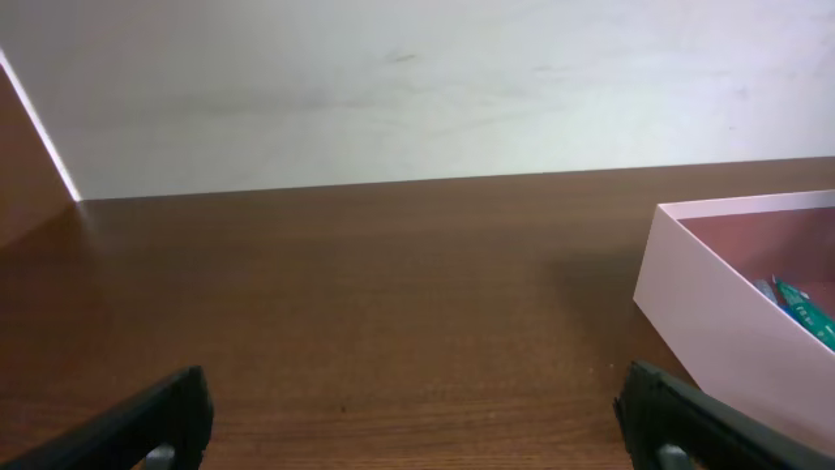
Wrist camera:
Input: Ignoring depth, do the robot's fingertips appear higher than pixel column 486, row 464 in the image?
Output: yes
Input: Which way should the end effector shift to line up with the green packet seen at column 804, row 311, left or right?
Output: right
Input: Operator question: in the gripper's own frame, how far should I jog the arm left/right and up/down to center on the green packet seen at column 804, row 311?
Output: right by 11.6 in, down by 4.7 in
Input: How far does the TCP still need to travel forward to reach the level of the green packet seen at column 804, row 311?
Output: 7.5 in
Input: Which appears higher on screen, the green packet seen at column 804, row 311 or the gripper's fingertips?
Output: the green packet seen at column 804, row 311
